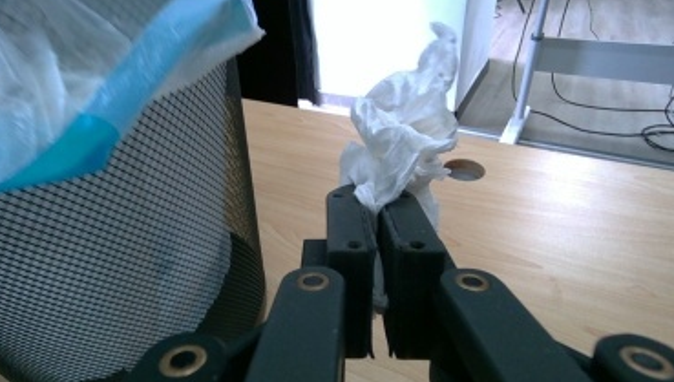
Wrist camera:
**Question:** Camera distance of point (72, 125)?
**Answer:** 9.8 centimeters

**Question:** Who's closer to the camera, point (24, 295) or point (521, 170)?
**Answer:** point (24, 295)

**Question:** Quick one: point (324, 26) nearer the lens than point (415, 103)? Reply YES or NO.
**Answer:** NO

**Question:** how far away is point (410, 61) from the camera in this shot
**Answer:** 178.7 centimeters

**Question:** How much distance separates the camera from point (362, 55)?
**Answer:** 184.9 centimeters

